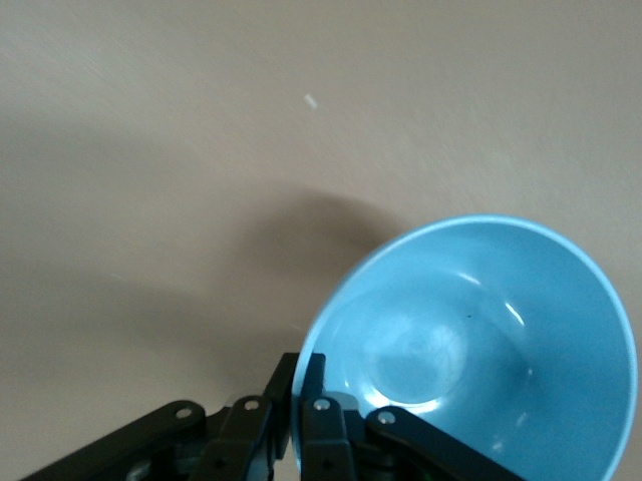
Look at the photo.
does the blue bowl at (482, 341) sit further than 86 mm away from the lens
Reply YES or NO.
YES

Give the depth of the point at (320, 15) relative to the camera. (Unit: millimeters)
192

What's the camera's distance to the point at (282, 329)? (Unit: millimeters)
224

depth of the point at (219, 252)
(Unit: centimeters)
20.9

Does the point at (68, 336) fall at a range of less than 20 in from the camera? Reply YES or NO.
YES

